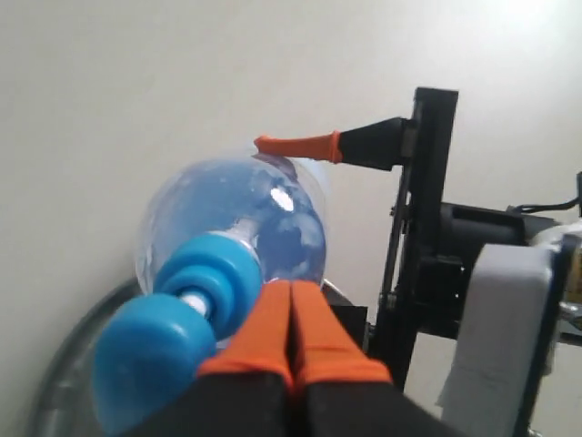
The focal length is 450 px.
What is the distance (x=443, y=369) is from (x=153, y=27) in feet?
1.300

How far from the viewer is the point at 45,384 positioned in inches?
12.57

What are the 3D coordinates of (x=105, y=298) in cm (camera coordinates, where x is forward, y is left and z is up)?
(34.3, 14.0, -7.6)

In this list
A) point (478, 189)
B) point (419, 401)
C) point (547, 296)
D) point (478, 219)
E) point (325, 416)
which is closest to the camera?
point (325, 416)

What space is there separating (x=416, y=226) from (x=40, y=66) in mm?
348

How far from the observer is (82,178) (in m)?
0.367

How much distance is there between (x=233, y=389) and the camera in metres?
0.070

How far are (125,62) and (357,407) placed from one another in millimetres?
404

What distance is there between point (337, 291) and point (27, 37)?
34.6 centimetres

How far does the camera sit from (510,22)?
0.505 m

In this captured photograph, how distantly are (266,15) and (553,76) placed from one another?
12.48 inches

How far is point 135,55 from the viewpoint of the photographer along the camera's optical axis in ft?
1.342

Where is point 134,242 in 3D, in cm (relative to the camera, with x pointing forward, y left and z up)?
(35.9, 12.4, -3.5)

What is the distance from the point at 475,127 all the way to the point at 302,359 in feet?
1.389

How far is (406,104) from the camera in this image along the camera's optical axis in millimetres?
448

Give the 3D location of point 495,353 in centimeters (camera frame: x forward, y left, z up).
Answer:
(16.3, -7.4, -5.6)

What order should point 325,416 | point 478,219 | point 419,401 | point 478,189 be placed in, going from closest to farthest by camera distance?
point 325,416
point 478,219
point 419,401
point 478,189

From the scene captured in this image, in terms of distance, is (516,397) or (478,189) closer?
(516,397)

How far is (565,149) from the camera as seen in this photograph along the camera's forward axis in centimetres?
46.6

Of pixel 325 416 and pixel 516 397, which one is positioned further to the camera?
pixel 516 397

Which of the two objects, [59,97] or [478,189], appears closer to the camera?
[59,97]

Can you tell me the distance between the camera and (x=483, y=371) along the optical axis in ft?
0.544

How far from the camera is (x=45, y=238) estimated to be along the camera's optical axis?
349mm
